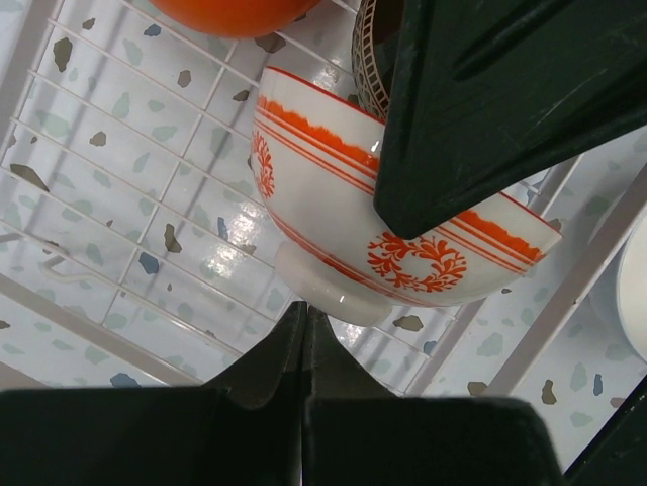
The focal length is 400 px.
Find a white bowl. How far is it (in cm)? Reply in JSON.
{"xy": [315, 144], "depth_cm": 9.6}
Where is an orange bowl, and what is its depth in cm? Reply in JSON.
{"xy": [218, 17], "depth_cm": 16.4}
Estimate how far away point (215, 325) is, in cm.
26.3
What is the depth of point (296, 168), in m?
0.102
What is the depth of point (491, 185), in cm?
7.9
